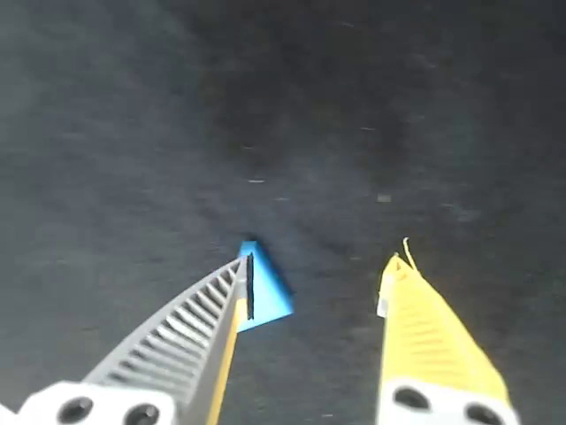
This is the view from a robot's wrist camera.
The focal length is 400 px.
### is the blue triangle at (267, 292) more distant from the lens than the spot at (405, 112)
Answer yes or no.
Yes.

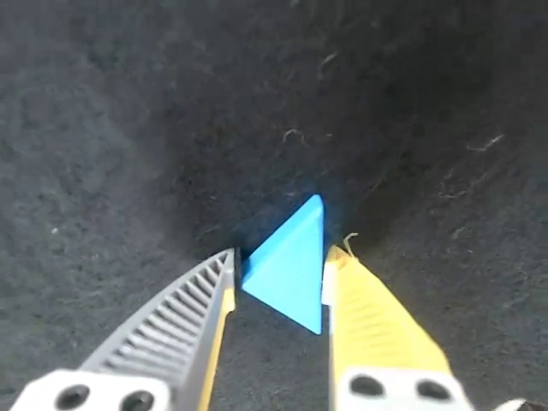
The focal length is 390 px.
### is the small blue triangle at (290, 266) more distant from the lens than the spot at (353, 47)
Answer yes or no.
Yes.

